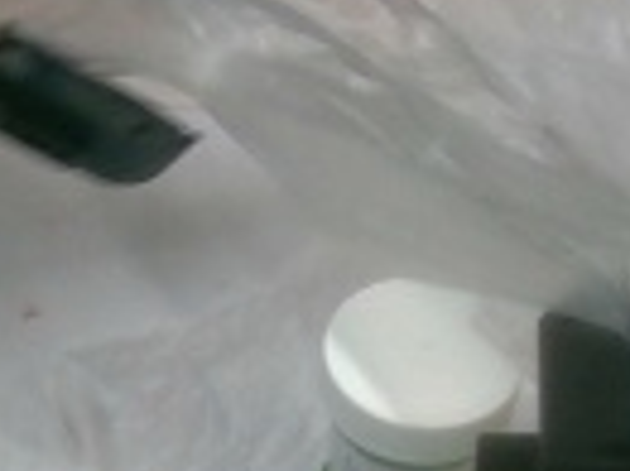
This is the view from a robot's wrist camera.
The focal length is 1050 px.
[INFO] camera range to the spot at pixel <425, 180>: 16.2 cm
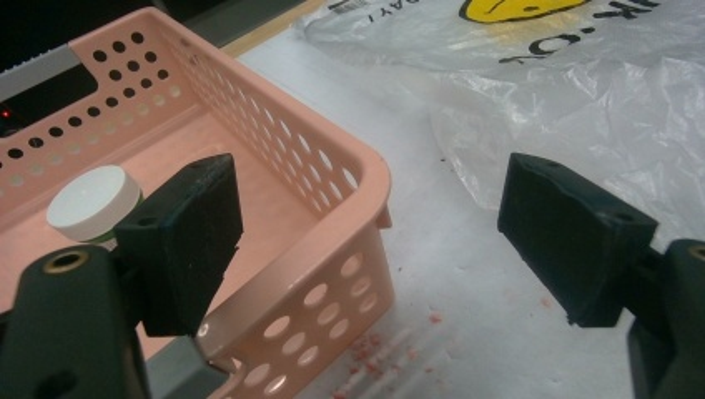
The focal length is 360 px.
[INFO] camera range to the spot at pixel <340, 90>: 29.0 cm
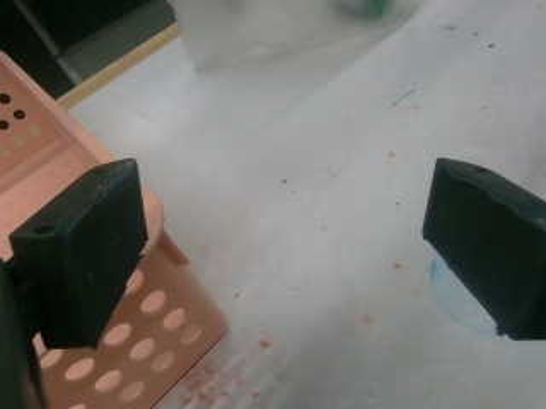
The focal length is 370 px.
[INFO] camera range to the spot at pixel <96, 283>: 7.6 cm
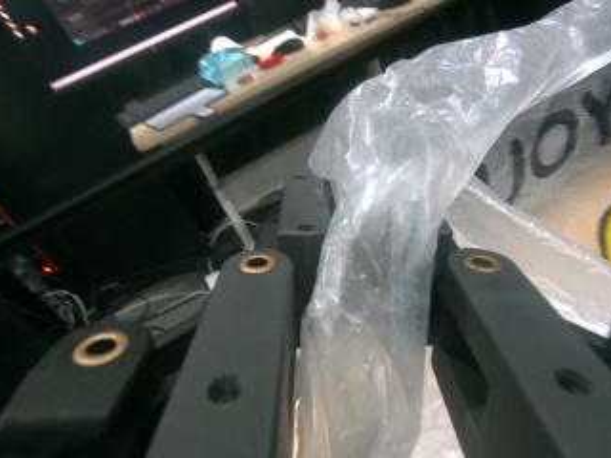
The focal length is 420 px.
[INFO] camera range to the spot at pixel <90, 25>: 116.9 cm
